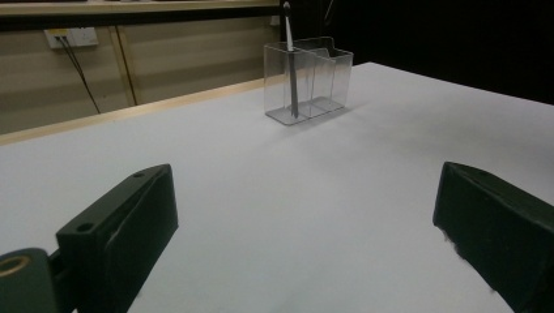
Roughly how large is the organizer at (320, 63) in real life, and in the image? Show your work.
Physical size ~ 12.3 cm
Edges: (308, 39), (308, 118)
Size in the image = 118 - 39 = 79 px
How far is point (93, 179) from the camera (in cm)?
28.5
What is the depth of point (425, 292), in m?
0.189
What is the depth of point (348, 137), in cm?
37.5
